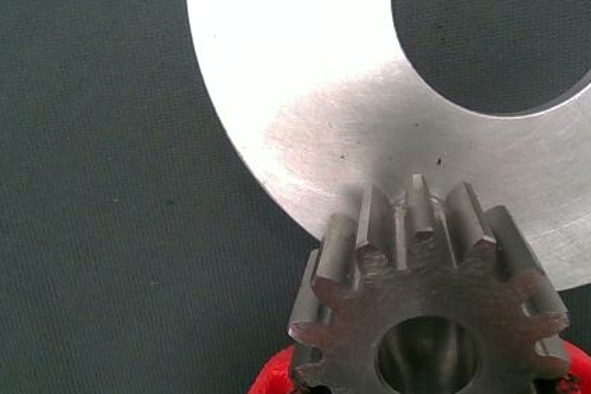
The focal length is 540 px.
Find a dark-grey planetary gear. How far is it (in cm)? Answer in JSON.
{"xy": [465, 341], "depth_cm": 8.1}
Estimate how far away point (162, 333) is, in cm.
14.1
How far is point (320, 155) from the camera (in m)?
0.121
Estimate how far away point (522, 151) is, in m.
0.120
